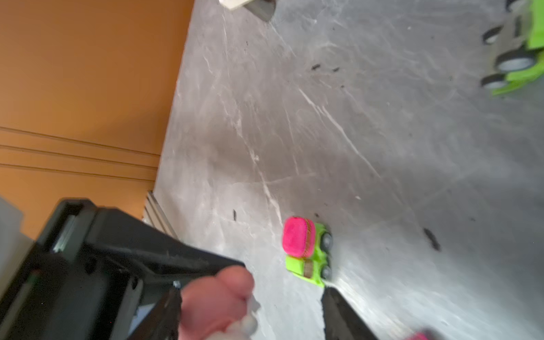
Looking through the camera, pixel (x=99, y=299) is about 11 centimetres away.
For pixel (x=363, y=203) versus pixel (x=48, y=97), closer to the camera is pixel (x=363, y=203).
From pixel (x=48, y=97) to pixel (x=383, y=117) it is 64 centimetres.
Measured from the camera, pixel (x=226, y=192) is 33 centimetres away.
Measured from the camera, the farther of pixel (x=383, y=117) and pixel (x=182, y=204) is pixel (x=182, y=204).
